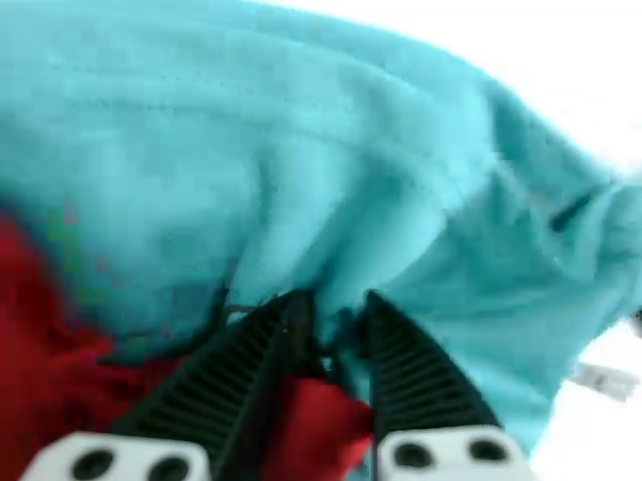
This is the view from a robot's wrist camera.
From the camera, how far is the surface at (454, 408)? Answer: 0.086 m.
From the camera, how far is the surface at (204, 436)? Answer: 0.082 m.
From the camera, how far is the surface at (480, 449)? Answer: 0.076 m.
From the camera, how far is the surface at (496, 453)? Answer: 0.075 m.
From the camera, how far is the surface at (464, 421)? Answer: 0.083 m.
